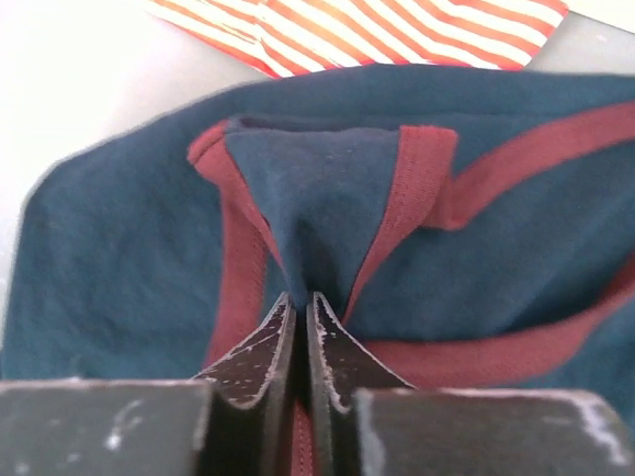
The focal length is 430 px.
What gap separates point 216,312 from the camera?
156 mm

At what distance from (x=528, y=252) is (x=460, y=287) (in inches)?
1.23

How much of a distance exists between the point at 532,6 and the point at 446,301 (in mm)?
132

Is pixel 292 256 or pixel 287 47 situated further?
pixel 287 47

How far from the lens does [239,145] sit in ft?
0.499

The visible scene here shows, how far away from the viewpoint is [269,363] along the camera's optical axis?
85 millimetres

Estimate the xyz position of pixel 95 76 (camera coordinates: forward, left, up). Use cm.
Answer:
(21.8, 11.4, 8.3)

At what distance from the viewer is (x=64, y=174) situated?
0.162 meters

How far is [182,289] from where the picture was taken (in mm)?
157

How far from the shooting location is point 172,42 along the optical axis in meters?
0.216

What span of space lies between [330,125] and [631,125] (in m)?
0.131

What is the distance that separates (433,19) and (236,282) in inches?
5.59

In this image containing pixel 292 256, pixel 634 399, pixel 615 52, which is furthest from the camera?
pixel 615 52

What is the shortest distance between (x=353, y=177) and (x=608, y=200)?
111 millimetres

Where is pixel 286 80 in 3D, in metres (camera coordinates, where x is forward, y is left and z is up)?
(0.181, 0.013, 0.066)

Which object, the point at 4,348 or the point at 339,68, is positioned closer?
the point at 4,348

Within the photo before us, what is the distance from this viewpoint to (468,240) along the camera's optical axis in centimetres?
16.8

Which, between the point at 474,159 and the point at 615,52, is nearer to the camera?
the point at 474,159

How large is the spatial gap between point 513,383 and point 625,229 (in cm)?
8.0

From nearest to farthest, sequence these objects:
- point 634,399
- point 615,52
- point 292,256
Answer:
point 292,256
point 634,399
point 615,52

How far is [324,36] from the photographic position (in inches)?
7.48

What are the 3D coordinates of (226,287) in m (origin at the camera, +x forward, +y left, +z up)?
(0.157, 0.033, -0.018)

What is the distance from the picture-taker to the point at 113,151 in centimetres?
16.7
